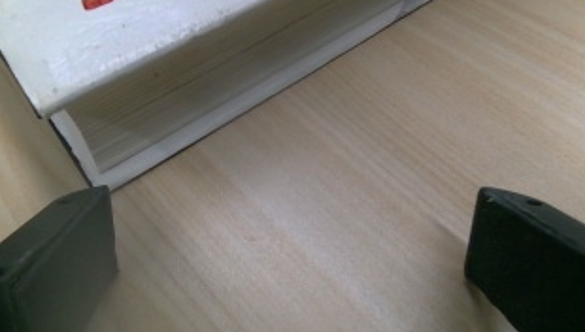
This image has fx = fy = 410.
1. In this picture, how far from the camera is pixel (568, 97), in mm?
136 mm
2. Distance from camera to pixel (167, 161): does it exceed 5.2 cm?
yes
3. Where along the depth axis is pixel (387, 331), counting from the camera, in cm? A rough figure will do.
9 cm
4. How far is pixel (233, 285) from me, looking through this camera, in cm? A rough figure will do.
10 cm
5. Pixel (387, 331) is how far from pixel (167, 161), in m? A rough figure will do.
0.07 m
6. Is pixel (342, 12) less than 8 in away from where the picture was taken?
yes
